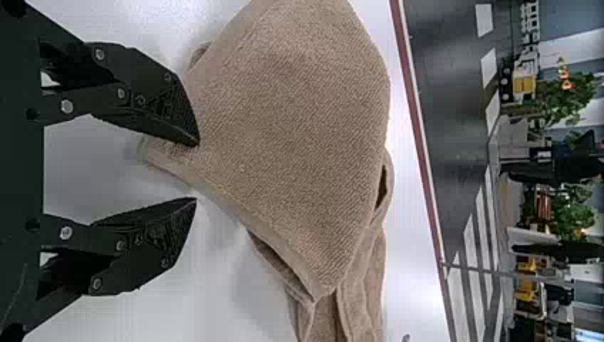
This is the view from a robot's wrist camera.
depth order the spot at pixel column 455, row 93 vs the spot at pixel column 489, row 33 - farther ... the spot at pixel column 489, row 33
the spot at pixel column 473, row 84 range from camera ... 507cm
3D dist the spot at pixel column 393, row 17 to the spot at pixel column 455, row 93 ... 202cm
